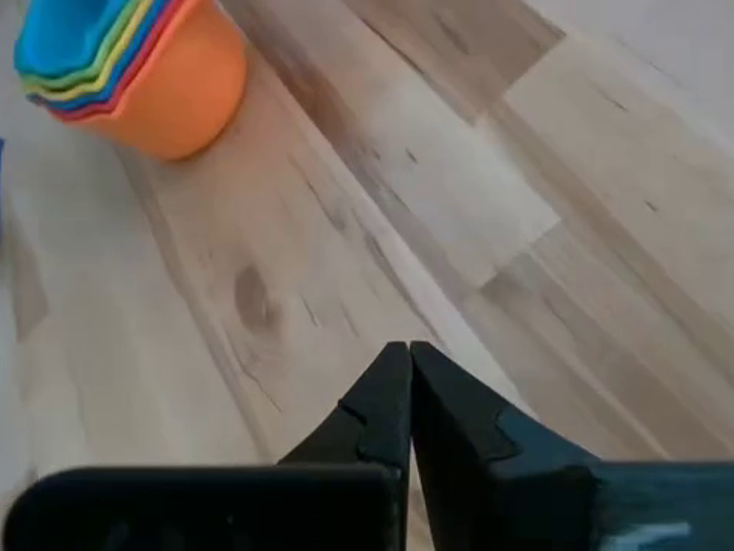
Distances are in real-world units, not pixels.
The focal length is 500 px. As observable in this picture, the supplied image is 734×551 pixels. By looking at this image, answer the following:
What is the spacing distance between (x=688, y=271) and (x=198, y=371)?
0.599 feet

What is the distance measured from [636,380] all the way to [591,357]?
0.042 ft

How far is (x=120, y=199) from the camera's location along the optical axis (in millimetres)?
266

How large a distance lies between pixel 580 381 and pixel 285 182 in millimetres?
139

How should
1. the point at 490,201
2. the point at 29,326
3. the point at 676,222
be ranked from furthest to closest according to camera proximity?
the point at 29,326, the point at 490,201, the point at 676,222

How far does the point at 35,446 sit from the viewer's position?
25.2 cm

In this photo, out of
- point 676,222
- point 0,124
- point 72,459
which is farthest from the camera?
point 0,124

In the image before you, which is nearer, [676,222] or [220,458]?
[676,222]

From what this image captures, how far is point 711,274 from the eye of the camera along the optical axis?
0.438 feet

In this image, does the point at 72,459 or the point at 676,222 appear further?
the point at 72,459

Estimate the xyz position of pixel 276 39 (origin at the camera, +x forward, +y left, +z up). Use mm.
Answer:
(237, 44, 113)

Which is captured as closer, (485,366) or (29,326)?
(485,366)

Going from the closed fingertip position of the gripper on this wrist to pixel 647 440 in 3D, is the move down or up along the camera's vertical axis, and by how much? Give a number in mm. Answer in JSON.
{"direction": "down", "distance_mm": 25}

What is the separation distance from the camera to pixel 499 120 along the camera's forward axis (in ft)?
0.57

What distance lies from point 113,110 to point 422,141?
123 mm

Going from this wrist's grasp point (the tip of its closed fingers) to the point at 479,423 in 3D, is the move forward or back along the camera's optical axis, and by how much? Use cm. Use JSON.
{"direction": "back", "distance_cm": 4.2}

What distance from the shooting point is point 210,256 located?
22.4 centimetres

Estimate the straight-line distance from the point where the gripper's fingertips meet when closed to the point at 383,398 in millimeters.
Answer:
34

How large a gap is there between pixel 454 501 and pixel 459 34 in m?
0.17

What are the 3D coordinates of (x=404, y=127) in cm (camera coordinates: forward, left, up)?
(19.1, -1.4, 5.7)

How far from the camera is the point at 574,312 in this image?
5.80 inches

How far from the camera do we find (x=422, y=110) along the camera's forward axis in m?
0.19

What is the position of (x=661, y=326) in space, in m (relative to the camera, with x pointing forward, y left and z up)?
(0.136, -0.081, -0.014)

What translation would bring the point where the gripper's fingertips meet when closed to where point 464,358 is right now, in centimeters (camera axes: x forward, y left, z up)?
(5.0, -2.1, -0.8)

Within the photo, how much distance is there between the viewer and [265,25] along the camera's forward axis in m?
0.24

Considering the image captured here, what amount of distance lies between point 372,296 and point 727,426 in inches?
4.31

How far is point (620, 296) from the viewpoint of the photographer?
0.468 ft
